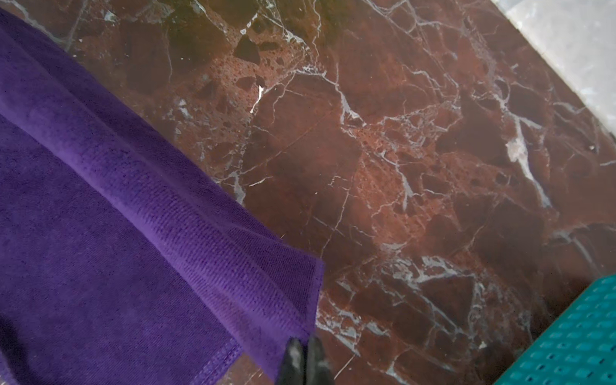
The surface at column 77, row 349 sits 15.9 centimetres from the camera.
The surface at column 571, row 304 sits 20.6 centimetres from the camera.
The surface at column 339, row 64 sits 25.2 centimetres from the camera.
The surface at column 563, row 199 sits 24.0 centimetres from the camera.
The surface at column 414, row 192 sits 22.5 centimetres from the camera.
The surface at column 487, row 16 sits 29.3 centimetres from the camera.
